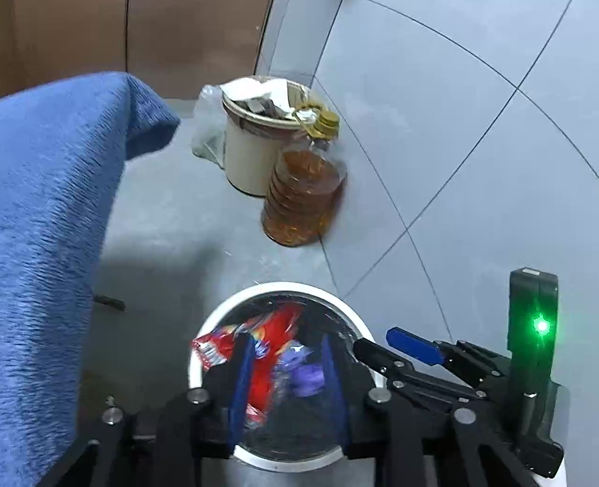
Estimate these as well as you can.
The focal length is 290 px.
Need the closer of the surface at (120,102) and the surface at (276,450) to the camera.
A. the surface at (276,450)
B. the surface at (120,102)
B
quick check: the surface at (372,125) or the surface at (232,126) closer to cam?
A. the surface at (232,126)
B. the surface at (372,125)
B
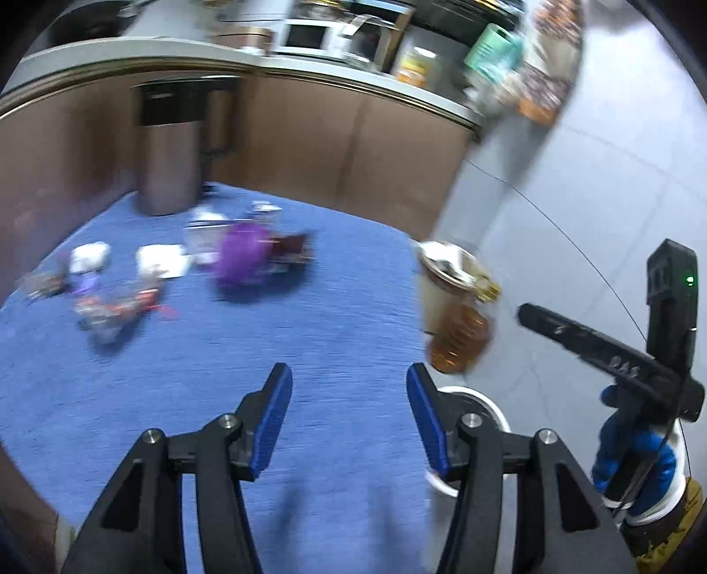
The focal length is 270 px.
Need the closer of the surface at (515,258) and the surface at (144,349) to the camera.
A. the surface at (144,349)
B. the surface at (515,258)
A
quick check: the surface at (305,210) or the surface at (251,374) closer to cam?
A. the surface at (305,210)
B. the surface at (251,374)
B
